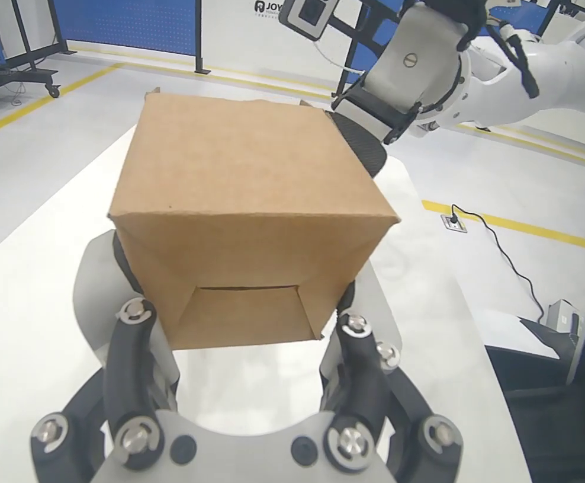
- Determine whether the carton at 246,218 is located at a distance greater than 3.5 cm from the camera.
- Yep
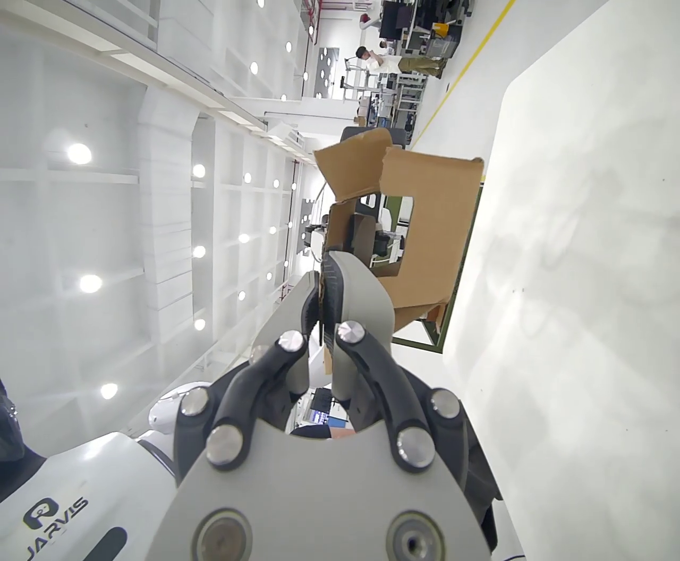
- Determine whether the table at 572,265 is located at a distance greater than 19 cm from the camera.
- Yep
